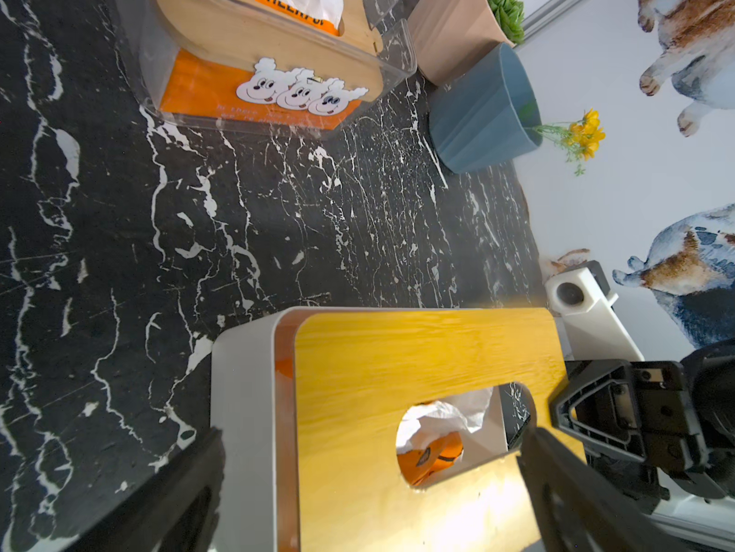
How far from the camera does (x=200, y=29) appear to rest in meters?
0.158

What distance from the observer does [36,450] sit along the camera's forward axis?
148mm

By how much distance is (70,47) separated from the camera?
0.181 meters

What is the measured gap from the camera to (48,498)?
148 millimetres

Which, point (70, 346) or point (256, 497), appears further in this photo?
point (70, 346)

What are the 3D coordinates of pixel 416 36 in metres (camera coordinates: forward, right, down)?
(0.444, 0.073, -0.331)

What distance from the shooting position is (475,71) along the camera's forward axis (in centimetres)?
38.6

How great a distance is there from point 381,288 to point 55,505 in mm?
249

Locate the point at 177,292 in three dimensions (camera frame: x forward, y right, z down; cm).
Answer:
(19.7, -11.8, 0.9)

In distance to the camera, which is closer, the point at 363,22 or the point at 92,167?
the point at 92,167

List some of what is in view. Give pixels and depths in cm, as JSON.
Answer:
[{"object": "white tissue sheet", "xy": [448, 415], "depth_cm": 18.2}]

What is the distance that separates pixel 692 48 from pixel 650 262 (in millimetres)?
352

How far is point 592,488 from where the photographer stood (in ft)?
0.230

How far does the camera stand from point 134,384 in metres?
0.175

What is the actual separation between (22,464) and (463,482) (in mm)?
210

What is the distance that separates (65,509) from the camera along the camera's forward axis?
0.151 meters

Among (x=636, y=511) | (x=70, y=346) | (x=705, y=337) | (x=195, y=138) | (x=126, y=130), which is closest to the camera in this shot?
(x=636, y=511)

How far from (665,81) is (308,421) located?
0.799 m
